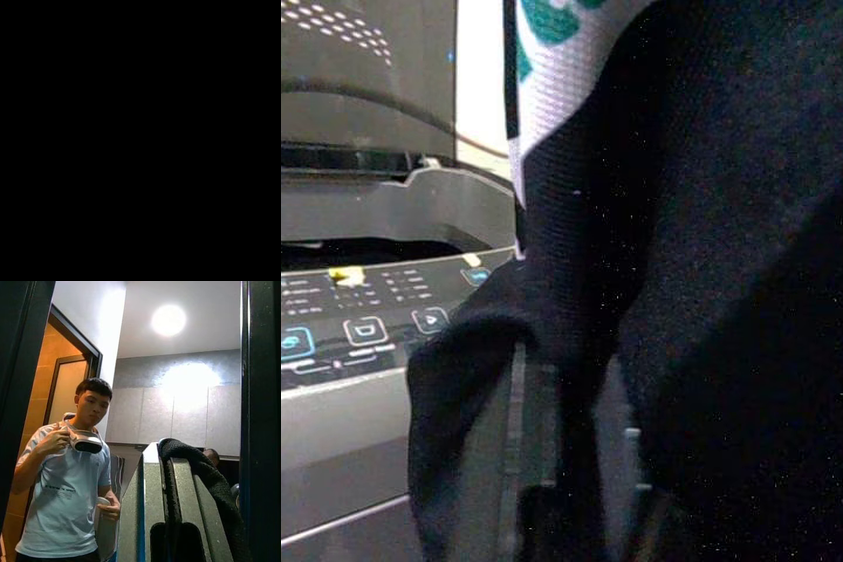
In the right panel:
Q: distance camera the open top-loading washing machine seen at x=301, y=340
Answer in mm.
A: about 235 millimetres
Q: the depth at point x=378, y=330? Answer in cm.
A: about 25.4 centimetres
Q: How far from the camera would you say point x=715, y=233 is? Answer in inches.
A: about 2.5 inches
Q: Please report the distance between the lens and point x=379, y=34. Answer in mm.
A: about 438 millimetres
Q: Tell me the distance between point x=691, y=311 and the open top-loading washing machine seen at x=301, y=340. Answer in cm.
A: about 23.0 centimetres
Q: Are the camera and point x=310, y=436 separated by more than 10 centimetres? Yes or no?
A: yes
